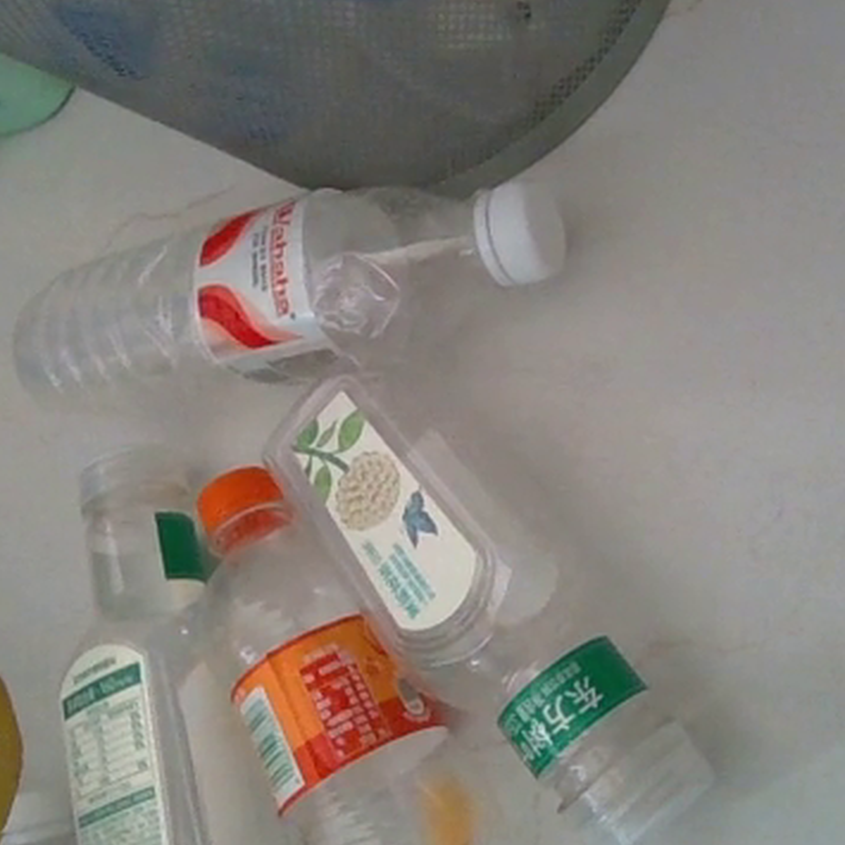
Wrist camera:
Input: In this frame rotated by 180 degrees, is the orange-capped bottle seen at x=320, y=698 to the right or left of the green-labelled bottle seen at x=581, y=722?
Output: right
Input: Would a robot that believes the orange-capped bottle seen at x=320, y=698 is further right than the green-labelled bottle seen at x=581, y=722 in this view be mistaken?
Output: yes
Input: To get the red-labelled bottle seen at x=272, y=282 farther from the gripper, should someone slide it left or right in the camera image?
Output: left
